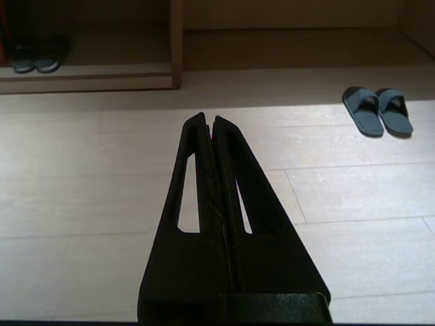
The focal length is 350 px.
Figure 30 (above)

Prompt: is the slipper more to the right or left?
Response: right

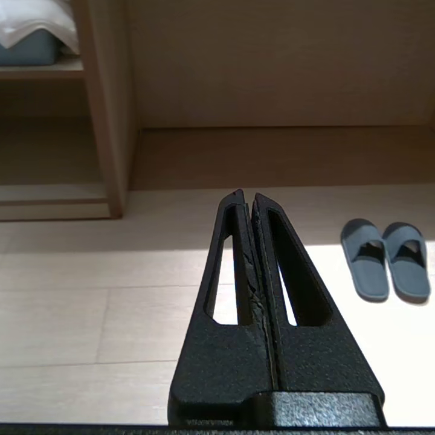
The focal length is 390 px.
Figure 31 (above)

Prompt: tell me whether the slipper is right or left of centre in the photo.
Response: right

